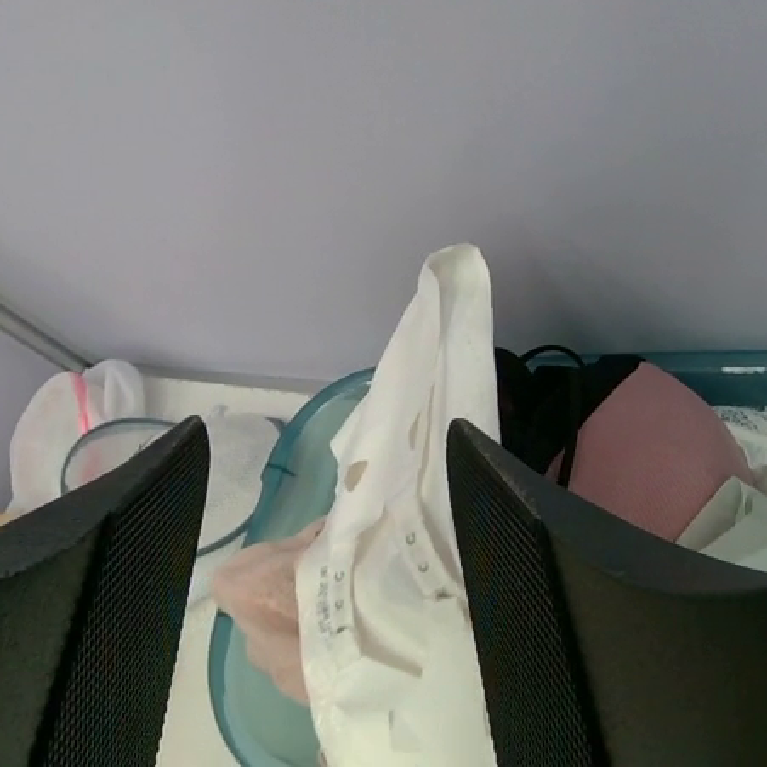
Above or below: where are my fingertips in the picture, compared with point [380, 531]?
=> Above.
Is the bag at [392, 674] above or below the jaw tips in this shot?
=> Below.
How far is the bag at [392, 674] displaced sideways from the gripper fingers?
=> Right by 27 mm.
